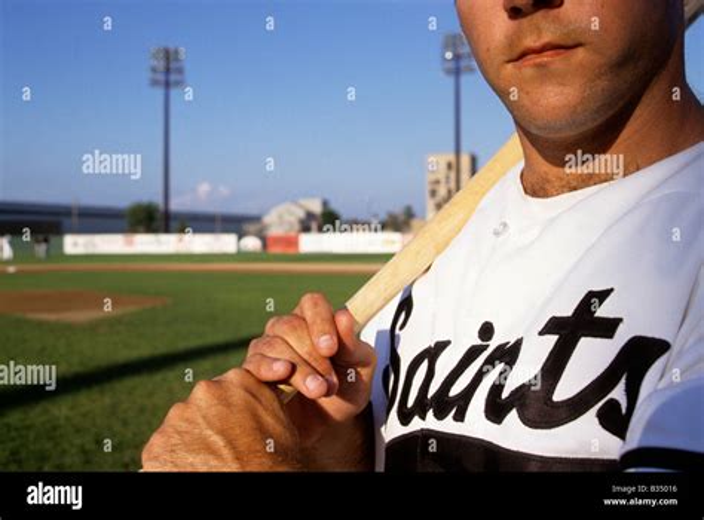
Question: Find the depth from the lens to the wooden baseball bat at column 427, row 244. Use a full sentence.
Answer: Along the camera's viewing axis, the wooden baseball bat at column 427, row 244 is 0.689 metres out.

